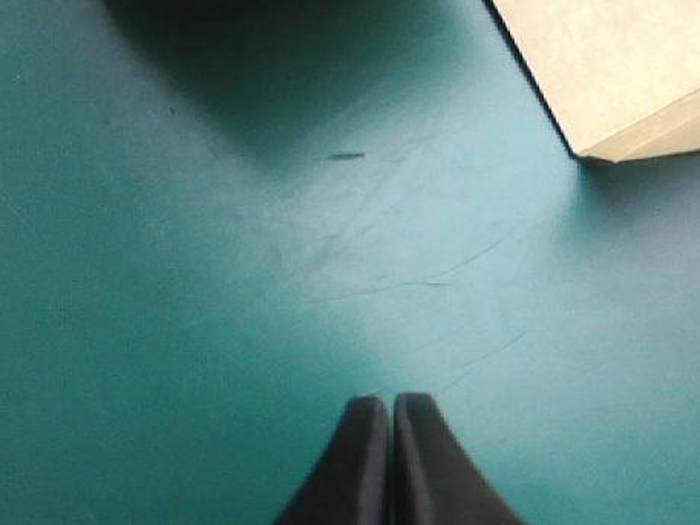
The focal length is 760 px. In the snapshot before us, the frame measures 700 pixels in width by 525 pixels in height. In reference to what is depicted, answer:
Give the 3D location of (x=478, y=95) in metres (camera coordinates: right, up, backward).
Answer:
(0.036, 0.046, -0.207)

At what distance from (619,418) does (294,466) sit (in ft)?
0.280

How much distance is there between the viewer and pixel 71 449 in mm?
188

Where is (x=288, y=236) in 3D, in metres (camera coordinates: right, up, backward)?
(-0.016, 0.007, -0.198)

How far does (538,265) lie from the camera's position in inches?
7.95

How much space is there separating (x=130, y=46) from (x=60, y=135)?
3.0 centimetres

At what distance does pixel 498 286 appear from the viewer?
7.89 inches

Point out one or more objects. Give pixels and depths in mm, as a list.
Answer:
- box (667, 32): 213 mm

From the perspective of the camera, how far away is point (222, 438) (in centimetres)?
19.0

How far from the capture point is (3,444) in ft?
0.613

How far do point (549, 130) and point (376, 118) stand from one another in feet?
0.158

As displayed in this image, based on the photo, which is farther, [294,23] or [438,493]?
[294,23]

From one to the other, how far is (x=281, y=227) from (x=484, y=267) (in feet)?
0.181

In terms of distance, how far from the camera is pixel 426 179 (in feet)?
0.667

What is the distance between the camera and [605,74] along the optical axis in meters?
0.210

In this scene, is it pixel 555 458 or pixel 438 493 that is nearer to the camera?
pixel 438 493

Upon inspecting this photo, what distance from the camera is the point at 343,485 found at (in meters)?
0.088
